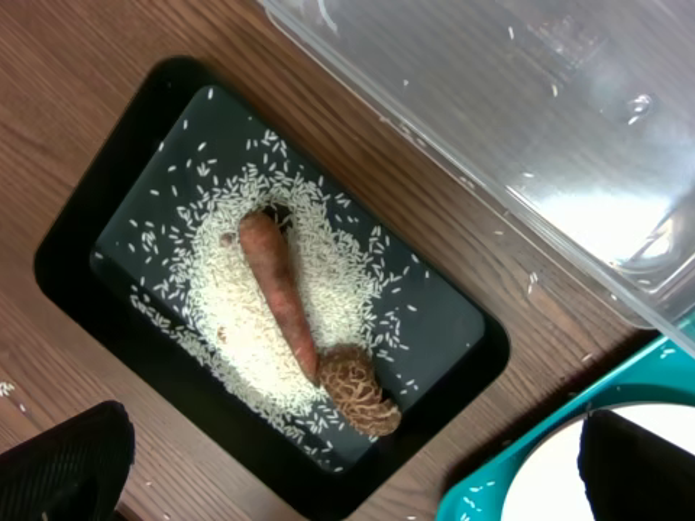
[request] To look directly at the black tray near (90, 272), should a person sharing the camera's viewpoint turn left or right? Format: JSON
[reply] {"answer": "left"}
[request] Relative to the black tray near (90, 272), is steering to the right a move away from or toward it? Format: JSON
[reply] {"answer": "away from"}
